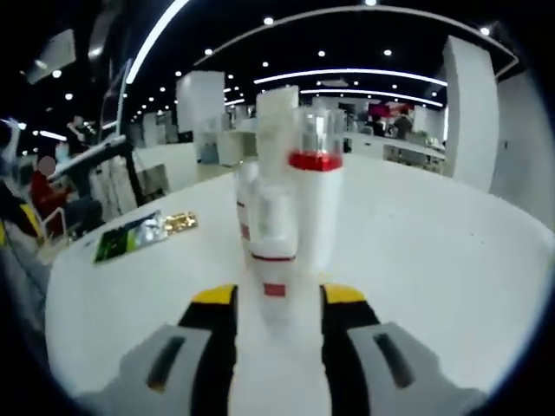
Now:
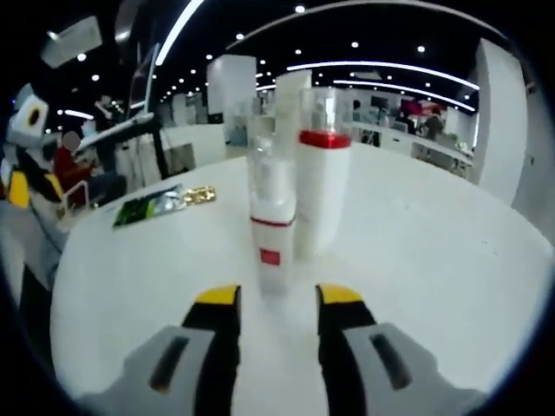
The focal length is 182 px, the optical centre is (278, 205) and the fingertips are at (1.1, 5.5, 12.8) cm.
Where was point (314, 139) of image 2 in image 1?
[305, 162]
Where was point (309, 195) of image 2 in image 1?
[303, 218]
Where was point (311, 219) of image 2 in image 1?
[308, 241]
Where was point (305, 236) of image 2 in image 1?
[303, 258]
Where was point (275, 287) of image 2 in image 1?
[280, 316]
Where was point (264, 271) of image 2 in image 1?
[267, 302]
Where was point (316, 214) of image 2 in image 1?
[313, 236]
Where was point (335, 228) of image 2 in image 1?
[330, 246]
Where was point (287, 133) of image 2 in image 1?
[273, 155]
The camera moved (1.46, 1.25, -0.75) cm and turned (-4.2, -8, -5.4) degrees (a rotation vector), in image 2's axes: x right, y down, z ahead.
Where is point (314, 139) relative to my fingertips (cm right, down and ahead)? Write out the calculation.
In image 1: (305, 162)
Lens distortion: small
Corrected for the turn = (305, 162) rotated by (4.2, 8, 5.4) degrees = (337, 150)
Parallax in x = 337 - 314 = 23 px
Pixels from centre = 337 - 278 = 59 px
Depth = (focal length · move right - pixels from centre · move ahead) / parallax = (182 · 1.46 - 59 · (-0.75)) / 23 = (265.72 - (-44.25)) / 23 = 309.97 / 23 = 13.5 cm
Right of the camera ≈ 2.8 cm
Down from the camera ≈ -5.2 cm
From the fingertips = (right, down, depth) - fingertips = (2.8, -5.2, 13.5) - (1.1, 5.5, 12.8) = (1.7, -10.7, 0.7) cm
Would closing now pinch that exact spot? no
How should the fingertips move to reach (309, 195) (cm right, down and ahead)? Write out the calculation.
In image 1: (303, 218)
Lens distortion: small
Corrected for the turn = (303, 218) rotated by (4.2, 8, 5.4) degrees = (329, 208)
Parallax in x = 329 - 309 = 20 px
Pixels from centre = 329 - 278 = 51 px
Depth = (focal length · move right - pixels from centre · move ahead) / parallax = (182 · 1.46 - 51 · (-0.75)) / 20 = (265.72 - (-38.25)) / 20 = 303.97 / 20 = 15.2 cm
Right of the camera = (x - centre x) · depth / focal length = (309 - 278) · 15.2 / 182 = 2.6 cm
Down from the camera = (y - centre y) · depth / focal length = (195 - 205) · 15.2 / 182 = -0.8 cm
From the fingertips = (right, down, depth) - fingertips = (2.6, -0.8, 15.2) - (1.1, 5.5, 12.8) = (1.5, -6.3, 2.4) cm
Would closing now pinch that exact spot? no
